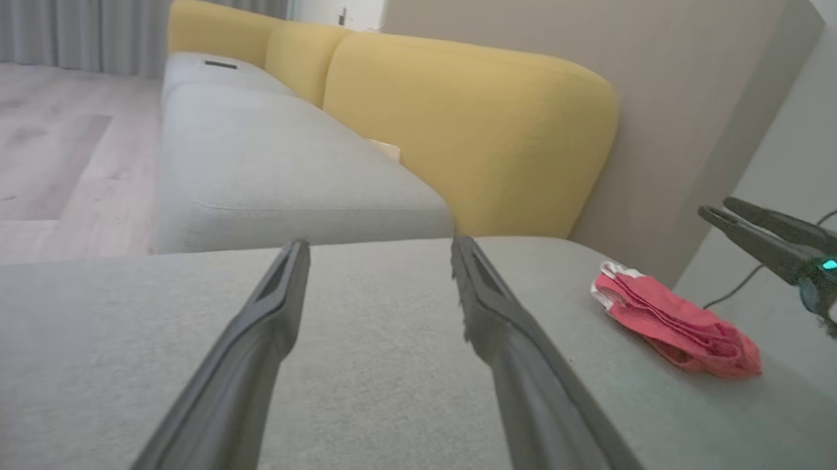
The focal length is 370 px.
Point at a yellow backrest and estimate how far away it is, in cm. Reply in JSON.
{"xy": [496, 116], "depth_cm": 76.5}
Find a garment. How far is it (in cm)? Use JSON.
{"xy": [693, 337], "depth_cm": 35.0}
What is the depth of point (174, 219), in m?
0.580
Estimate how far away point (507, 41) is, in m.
1.132
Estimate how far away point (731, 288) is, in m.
0.827
